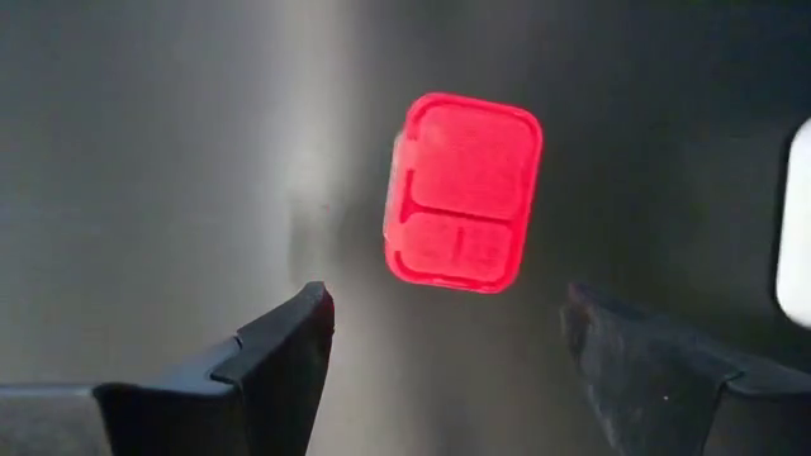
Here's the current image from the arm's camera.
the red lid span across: 4.8 centimeters.
